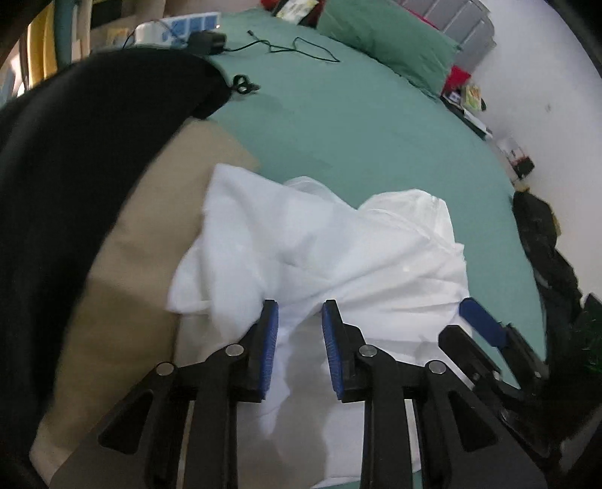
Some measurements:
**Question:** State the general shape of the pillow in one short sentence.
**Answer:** The pillow is roughly rectangular.

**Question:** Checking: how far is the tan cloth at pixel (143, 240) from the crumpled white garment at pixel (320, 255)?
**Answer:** 8.5 centimeters.

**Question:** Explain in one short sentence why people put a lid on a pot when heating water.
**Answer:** A lid traps heat and steam, so the water boils sooner.

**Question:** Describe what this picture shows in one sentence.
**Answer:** A gripper with dark, blue-edged fingers is positioned over a crumpled white cloth on a green-covered bed, with black and tan fabric to the left and assorted items in the background.

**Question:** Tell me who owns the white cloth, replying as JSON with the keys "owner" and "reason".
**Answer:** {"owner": null, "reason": "The photo can't show who owns the white cloth."}

